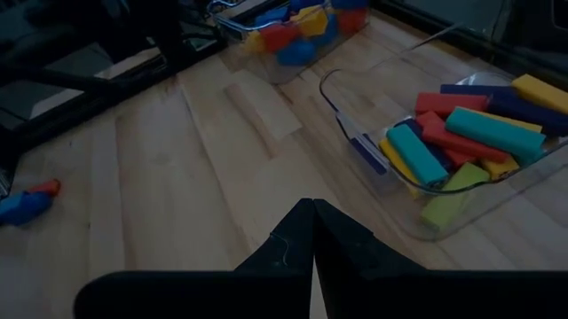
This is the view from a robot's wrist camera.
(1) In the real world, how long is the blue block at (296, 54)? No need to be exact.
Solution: 6 cm.
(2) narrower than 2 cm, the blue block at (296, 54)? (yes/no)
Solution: No.
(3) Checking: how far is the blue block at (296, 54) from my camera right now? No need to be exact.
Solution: 48 cm.
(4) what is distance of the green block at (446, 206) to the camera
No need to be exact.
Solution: 26 cm.
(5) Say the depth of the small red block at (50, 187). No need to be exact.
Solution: 45 cm.
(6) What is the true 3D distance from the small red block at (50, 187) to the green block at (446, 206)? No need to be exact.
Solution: 55 cm.
